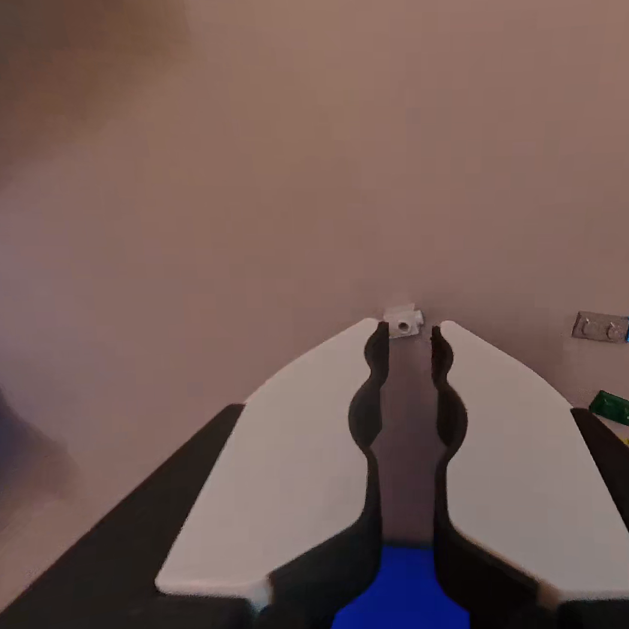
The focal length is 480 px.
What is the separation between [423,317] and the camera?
0.515 feet

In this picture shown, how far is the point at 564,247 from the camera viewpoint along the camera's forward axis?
13.7 centimetres

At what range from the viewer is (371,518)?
2.77 inches

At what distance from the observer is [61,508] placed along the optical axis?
9.44 inches

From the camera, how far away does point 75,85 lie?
0.16 meters

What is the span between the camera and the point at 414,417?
0.17m

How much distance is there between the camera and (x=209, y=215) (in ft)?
0.54

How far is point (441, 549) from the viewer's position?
6.7cm
